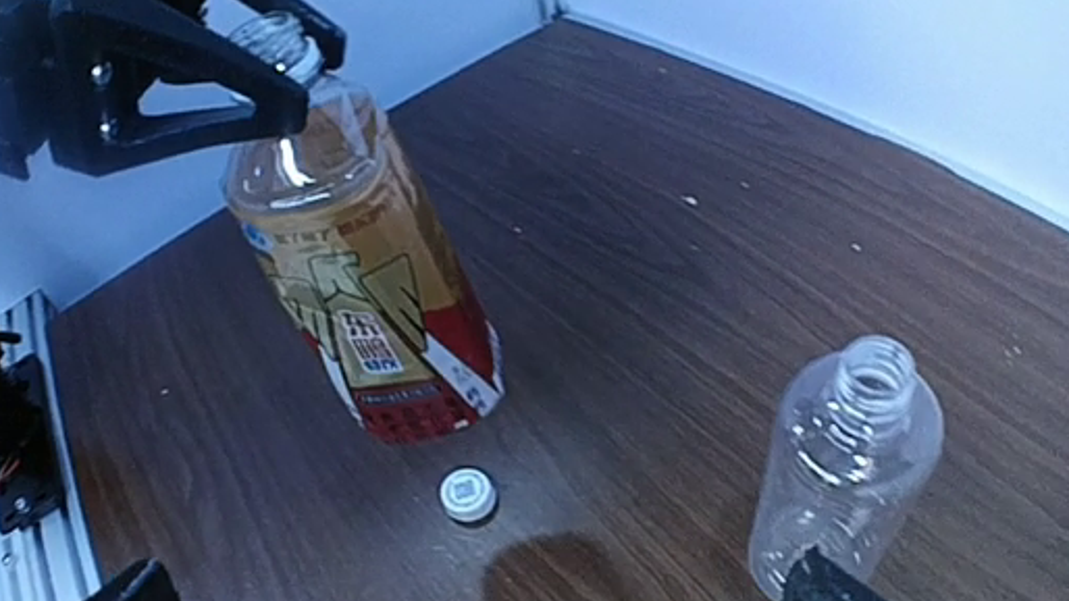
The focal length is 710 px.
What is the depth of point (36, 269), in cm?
66.3
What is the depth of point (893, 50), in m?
0.513
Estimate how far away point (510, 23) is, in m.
0.892
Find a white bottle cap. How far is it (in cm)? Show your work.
Location: (466, 489)
Endpoints: (439, 495), (496, 495)
Span in the image = 496 - 439 = 57 px
Real span ≈ 3.3 cm
Distance = focal length × real span / span in the image = 710 × 3.3 / 57 = 41.1 cm
